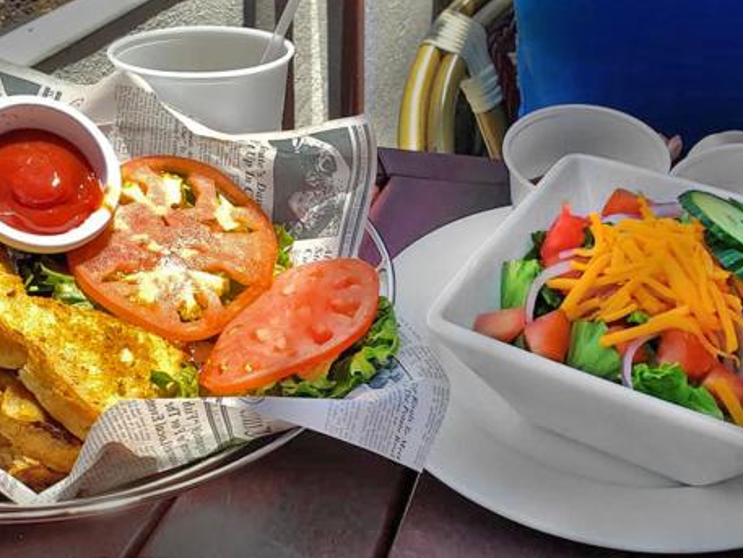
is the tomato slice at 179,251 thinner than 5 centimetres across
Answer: no
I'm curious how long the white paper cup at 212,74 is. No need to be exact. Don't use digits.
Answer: eight centimetres
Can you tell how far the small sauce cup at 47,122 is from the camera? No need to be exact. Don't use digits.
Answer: fifty-eight centimetres
